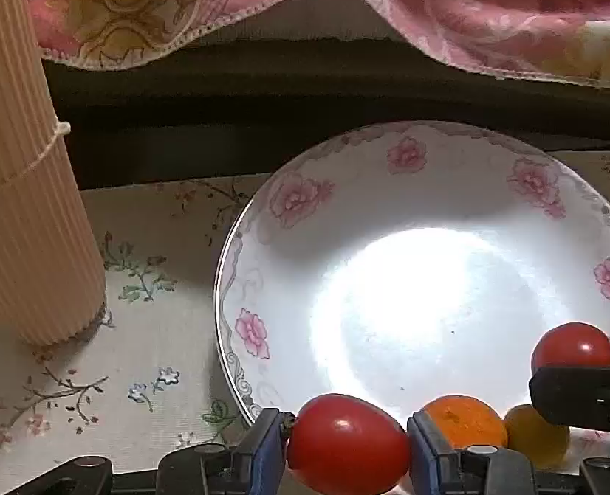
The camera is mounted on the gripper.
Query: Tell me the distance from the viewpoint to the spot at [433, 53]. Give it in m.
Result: 0.214 metres
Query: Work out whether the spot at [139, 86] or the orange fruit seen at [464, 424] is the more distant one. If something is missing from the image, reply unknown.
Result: the spot at [139, 86]
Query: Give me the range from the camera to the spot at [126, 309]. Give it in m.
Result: 0.251 metres
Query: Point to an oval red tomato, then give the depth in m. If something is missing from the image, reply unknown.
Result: [348, 446], 0.130 metres
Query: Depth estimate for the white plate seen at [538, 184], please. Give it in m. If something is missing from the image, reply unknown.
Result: 0.245 metres
